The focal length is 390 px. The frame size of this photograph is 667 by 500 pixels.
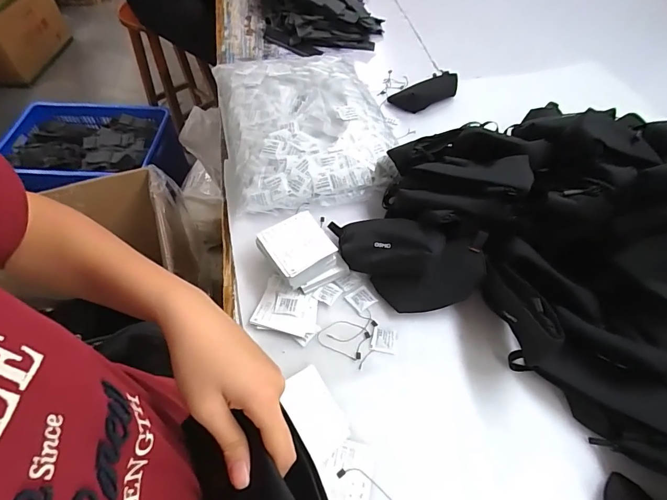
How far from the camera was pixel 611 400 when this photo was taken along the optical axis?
529 millimetres

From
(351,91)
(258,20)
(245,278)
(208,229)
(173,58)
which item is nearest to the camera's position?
(245,278)

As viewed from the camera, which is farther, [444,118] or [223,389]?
[444,118]

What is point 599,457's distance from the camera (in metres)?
0.539

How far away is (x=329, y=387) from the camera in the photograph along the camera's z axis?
0.568 meters

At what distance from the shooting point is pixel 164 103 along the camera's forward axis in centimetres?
193.3

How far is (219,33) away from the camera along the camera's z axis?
48.52 inches

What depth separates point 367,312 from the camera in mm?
651

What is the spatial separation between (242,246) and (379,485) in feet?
1.418

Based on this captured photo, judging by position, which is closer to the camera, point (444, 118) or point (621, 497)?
point (621, 497)

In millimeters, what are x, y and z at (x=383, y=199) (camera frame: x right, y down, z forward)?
(98, -99, 767)

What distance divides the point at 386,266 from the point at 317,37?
0.858 meters

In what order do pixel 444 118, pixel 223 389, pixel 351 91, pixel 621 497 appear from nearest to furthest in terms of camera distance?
pixel 223 389 < pixel 621 497 < pixel 351 91 < pixel 444 118

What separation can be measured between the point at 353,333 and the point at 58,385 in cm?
47.5

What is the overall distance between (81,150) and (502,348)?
165.9 cm

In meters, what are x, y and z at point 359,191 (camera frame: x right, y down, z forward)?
(0.051, -0.116, 0.770)

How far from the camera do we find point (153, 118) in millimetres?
1683

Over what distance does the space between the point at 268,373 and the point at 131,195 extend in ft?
3.099

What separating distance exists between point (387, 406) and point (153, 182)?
31.91 inches

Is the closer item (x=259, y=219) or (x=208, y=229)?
(x=259, y=219)

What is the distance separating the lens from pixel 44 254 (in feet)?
0.975

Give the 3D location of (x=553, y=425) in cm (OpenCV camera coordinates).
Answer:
(31.9, 25.5, 56.6)

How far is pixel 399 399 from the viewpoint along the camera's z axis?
1.876ft
